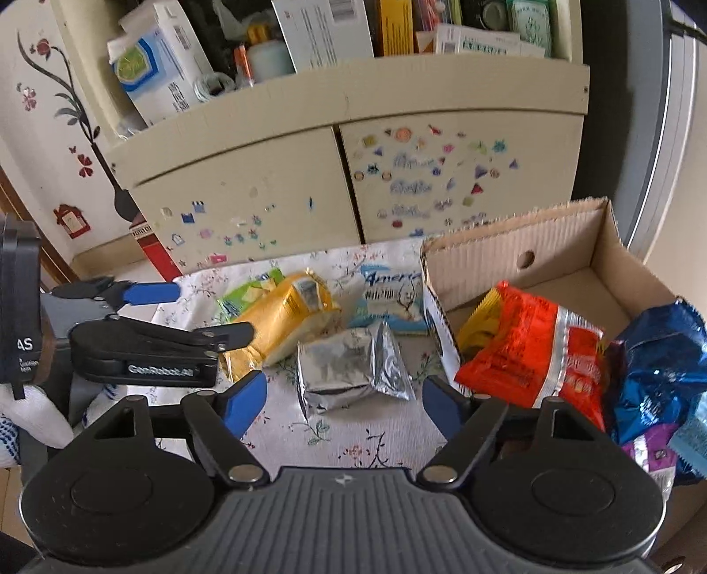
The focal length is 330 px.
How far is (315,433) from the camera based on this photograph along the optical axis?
237 millimetres

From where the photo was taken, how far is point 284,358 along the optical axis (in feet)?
0.934

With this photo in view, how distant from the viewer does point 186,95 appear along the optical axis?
26.5 cm

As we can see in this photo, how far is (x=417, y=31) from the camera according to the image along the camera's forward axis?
227 millimetres

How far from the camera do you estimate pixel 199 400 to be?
87mm

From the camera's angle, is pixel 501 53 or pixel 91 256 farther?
pixel 91 256

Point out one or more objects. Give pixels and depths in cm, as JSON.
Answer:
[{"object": "red packet", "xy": [535, 348], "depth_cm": 16.1}, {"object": "cardboard box", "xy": [552, 247], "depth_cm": 23.9}, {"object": "silver foil packet", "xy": [348, 366], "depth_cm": 24.1}, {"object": "floral tablecloth", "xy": [366, 436], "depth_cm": 22.6}, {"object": "cream cabinet", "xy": [248, 176], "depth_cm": 32.0}, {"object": "blue-and-white packet", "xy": [389, 300], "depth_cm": 29.1}]

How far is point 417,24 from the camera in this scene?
248mm

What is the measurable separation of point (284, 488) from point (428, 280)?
0.189 metres

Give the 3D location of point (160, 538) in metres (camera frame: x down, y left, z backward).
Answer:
(0.037, 0.029, -0.035)

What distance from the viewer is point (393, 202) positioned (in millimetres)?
342

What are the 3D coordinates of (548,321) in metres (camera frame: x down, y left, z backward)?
(0.012, -0.127, -0.176)

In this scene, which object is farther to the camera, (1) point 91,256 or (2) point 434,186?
(1) point 91,256

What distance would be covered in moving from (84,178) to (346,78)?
1.038 meters

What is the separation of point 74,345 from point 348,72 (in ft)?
0.946

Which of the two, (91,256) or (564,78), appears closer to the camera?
(564,78)

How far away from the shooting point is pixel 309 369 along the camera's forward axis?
24.5cm

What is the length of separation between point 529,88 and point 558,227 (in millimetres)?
142
